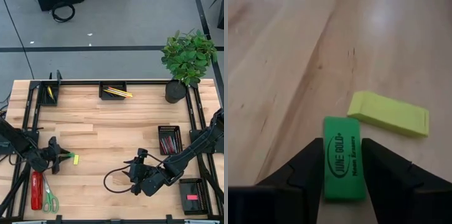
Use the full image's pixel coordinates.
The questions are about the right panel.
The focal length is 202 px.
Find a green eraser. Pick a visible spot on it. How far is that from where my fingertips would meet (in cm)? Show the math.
Where the fingertips would meet: at (345, 149), depth ≈ 11.0 cm
Green eraser: at (344, 157), depth ≈ 10.7 cm
Ahead = object depth - fingertip depth = 10.7 - 11.0 = -0.3 cm
Right of the fingertips ≈ -0.1 cm
Down from the fingertips ≈ 0.4 cm
Total distance = sqrt(ahead^2 + right^2 + down^2) = sqrt((-0.3)^2 + (-0.1)^2 + 0.4^2) = 0.5 cm
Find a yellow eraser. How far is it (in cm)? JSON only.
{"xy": [390, 114], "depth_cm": 12.8}
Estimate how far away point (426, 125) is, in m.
0.127
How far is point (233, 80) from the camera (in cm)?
13.7
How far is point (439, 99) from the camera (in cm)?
15.0
